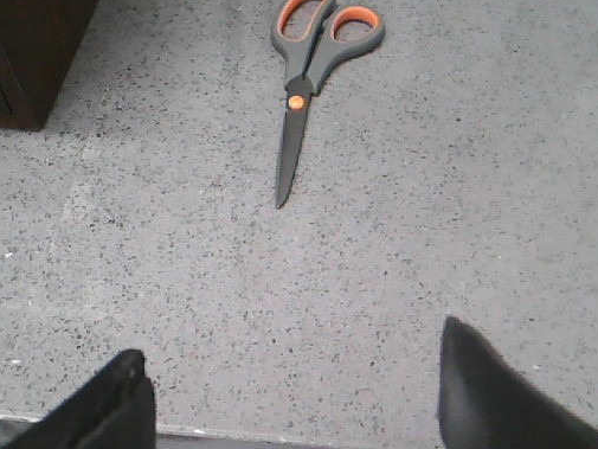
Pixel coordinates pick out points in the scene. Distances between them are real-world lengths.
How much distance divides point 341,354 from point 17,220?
193 mm

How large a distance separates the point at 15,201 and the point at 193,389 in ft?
0.496

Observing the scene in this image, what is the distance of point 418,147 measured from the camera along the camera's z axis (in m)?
0.375

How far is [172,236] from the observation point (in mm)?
326

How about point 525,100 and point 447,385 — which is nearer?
point 447,385

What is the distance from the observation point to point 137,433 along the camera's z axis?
10.3 centimetres

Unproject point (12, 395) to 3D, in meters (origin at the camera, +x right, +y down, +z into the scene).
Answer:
(-0.135, 0.080, 0.274)

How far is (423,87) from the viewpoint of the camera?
405 mm

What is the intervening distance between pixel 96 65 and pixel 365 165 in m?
0.192

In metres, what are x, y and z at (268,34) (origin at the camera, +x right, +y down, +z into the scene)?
(-0.022, -0.137, 0.422)

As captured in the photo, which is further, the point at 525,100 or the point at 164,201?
the point at 525,100

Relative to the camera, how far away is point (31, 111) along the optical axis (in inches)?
13.49

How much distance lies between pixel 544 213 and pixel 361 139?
0.119m

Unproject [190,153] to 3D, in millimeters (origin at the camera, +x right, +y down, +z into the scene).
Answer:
(-67, -44, 359)

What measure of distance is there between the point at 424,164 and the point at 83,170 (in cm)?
20.8

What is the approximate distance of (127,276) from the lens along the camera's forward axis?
311mm

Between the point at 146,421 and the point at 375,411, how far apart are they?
19.4 centimetres

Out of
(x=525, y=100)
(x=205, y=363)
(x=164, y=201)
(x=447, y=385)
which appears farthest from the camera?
(x=525, y=100)

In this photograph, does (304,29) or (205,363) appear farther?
(304,29)

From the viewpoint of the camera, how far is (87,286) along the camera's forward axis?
0.306 metres

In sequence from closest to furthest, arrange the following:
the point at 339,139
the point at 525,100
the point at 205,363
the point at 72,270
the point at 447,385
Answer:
1. the point at 447,385
2. the point at 205,363
3. the point at 72,270
4. the point at 339,139
5. the point at 525,100

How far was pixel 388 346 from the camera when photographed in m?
0.301

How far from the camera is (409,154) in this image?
372 mm
